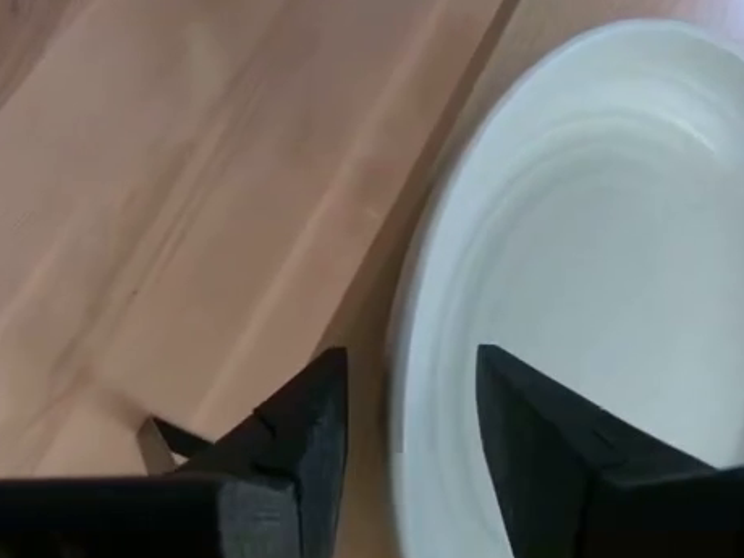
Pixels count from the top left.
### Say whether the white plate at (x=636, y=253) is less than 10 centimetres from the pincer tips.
yes

